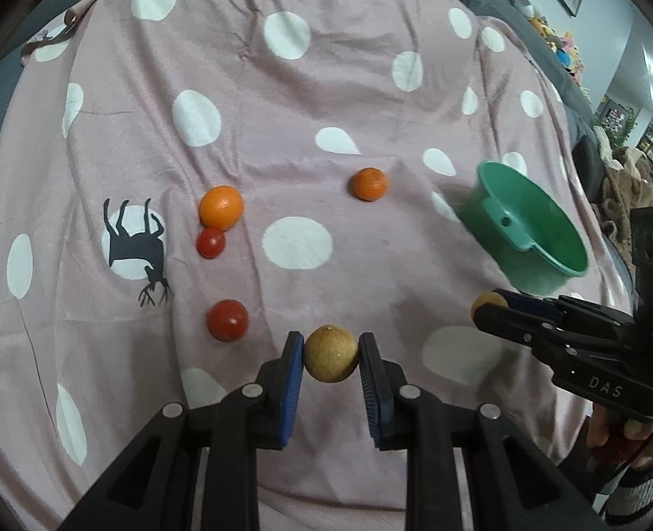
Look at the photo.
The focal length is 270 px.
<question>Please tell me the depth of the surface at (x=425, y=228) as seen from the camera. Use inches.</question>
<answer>11.1 in</answer>
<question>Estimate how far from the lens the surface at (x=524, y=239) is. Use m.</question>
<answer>0.204 m</answer>
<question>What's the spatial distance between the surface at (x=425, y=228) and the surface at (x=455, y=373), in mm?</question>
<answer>169 mm</answer>
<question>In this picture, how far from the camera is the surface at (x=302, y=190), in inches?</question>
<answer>11.9 in</answer>
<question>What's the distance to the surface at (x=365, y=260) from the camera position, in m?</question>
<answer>0.253 m</answer>
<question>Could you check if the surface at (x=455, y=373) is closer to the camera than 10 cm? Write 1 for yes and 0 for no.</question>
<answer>0</answer>
